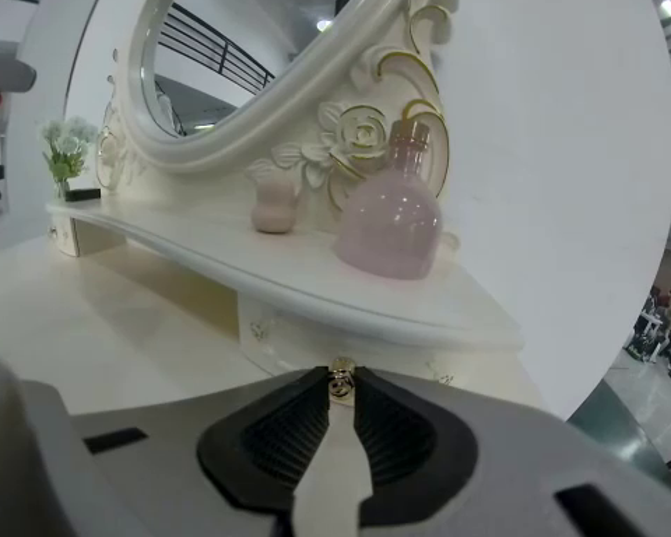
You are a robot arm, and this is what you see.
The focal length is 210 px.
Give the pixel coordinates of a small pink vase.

(274, 204)

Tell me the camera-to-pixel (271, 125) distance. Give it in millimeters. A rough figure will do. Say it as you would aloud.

one hundred ninety-four millimetres

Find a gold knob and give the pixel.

(340, 383)

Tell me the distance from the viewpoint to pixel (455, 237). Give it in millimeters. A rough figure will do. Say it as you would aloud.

two hundred one millimetres

